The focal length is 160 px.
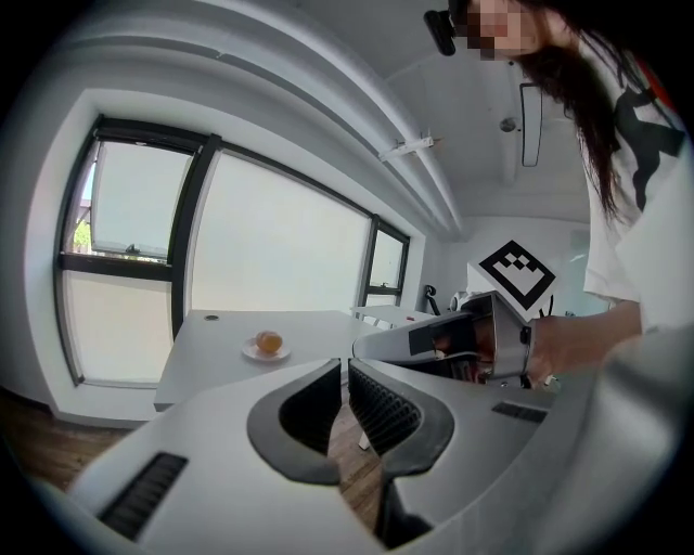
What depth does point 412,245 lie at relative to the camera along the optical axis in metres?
2.306

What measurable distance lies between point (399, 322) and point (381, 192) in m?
1.144

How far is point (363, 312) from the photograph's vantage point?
131.3cm

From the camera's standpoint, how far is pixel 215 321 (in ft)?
1.764

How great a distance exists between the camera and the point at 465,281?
243.4cm

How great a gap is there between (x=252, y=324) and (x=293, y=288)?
71.8 centimetres

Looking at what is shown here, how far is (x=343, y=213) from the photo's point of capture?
1561 millimetres

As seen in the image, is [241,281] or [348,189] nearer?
[241,281]

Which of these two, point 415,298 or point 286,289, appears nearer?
point 286,289

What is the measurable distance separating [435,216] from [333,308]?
1.728 m

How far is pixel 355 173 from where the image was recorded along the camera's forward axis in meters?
1.150

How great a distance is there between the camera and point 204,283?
0.861 meters

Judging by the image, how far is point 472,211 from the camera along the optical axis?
2.401 meters

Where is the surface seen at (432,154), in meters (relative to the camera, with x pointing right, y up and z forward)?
(0.626, 0.912, 0.967)

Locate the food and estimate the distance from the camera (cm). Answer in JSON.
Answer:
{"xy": [269, 343], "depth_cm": 42.2}

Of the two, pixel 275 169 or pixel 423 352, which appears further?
pixel 275 169

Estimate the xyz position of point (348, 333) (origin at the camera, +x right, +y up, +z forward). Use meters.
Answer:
(0.005, -0.258, 0.728)

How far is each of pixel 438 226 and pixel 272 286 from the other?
2.348 metres
